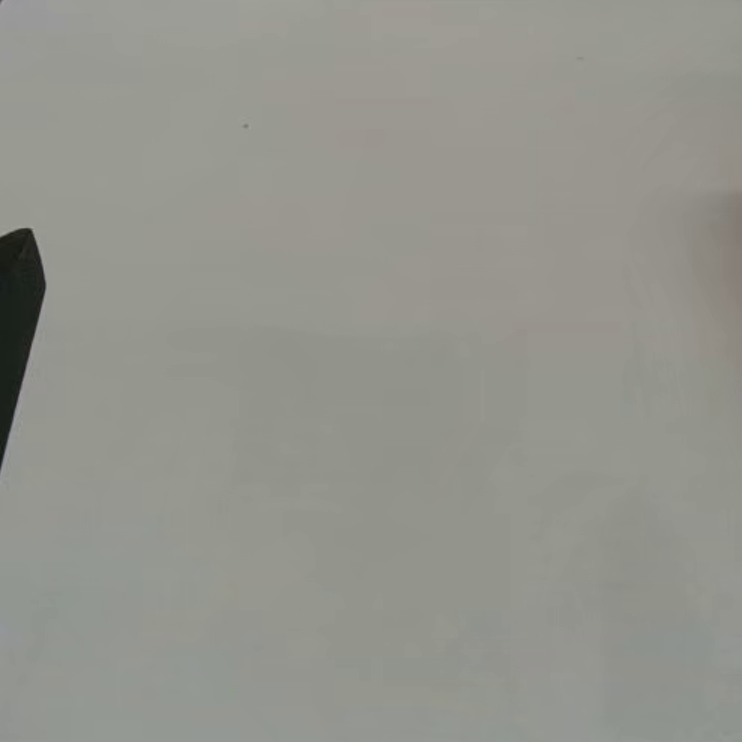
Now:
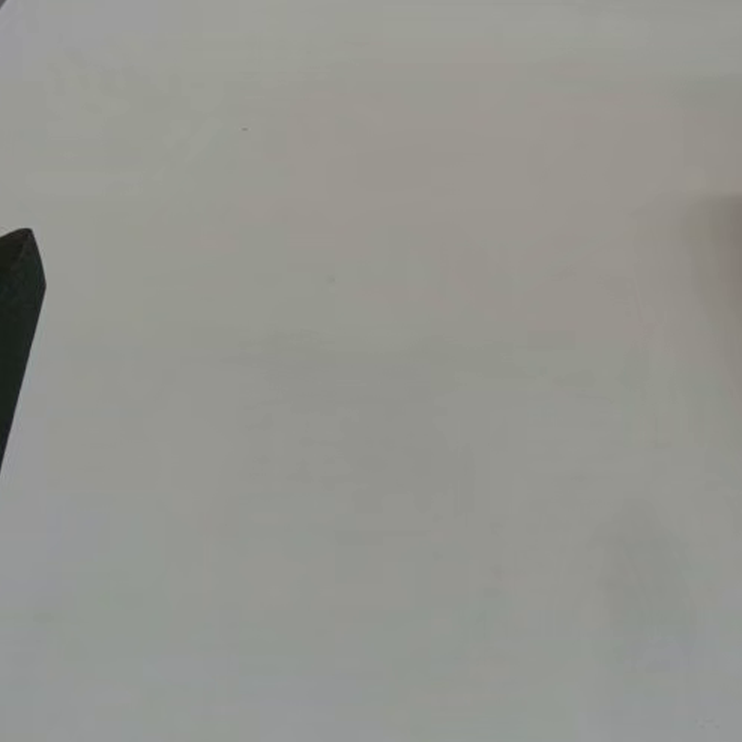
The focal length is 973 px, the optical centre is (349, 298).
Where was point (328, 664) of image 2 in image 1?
[330, 666]
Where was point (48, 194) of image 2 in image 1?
[49, 191]
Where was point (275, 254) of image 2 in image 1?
[277, 251]
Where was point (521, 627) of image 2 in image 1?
[526, 628]
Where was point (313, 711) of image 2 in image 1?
[315, 713]
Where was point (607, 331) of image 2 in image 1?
[612, 329]
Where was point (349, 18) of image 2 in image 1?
[351, 14]
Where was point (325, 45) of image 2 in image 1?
[327, 41]
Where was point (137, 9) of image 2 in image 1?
[138, 4]
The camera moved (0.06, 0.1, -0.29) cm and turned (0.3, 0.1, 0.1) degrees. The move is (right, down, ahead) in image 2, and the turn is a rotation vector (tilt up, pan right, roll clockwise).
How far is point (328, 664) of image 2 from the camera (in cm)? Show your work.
In image 1: (330, 666)
Lens distortion: small
Without the rotation = (330, 666) rotated by (-0.3, -0.1, -0.1) degrees = (329, 672)
Parallax in y = 672 − 664 = 8 px, too small to triangulate
Estimated depth ≈ 29.2 cm
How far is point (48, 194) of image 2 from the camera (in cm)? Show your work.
In image 1: (49, 191)
Lens distortion: small
Without the rotation = (49, 191) rotated by (-0.3, -0.1, -0.1) degrees = (47, 197)
Parallax in y = 197 − 194 = 3 px, too small to triangulate
Estimated depth ≈ 46.8 cm
